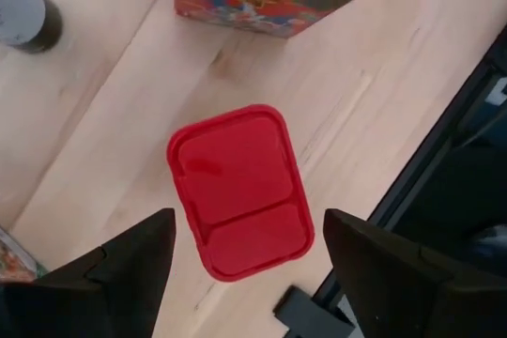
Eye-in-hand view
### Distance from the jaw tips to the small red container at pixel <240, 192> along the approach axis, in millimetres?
13 mm

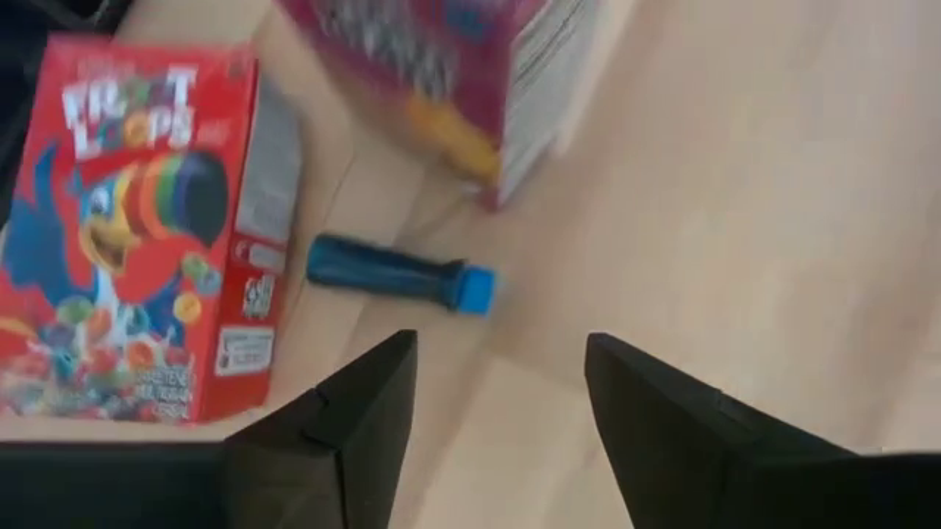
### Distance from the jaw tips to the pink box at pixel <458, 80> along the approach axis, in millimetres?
16 mm

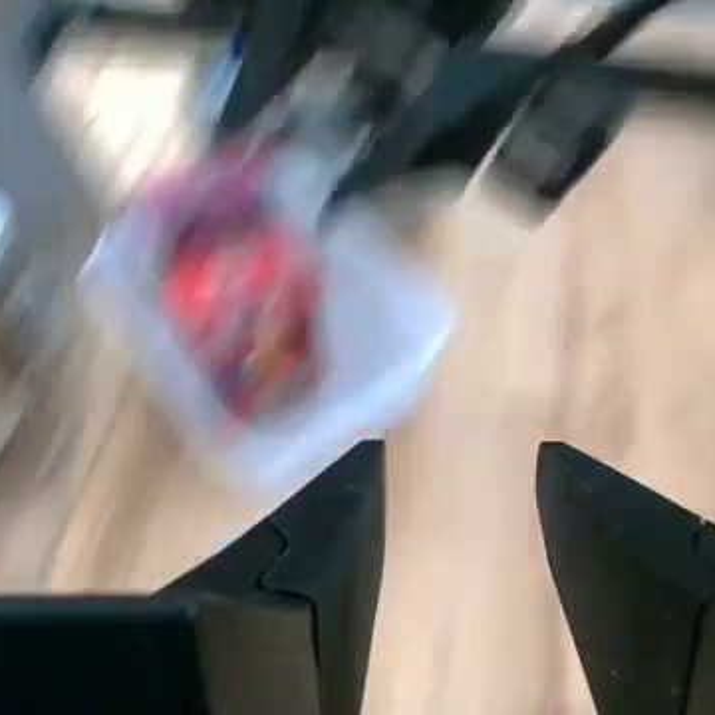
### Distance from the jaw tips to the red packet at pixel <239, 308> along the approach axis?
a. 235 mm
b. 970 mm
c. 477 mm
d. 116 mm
a

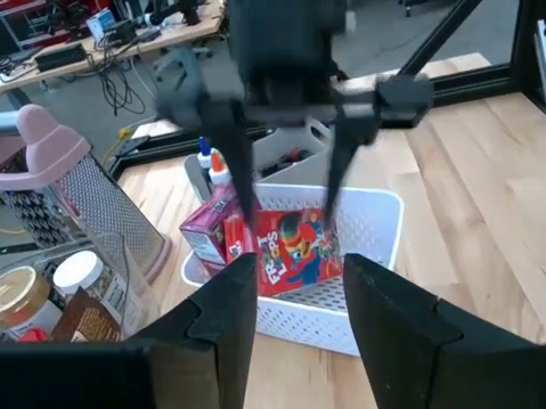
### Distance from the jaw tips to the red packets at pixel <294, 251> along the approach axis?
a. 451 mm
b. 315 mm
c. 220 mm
c

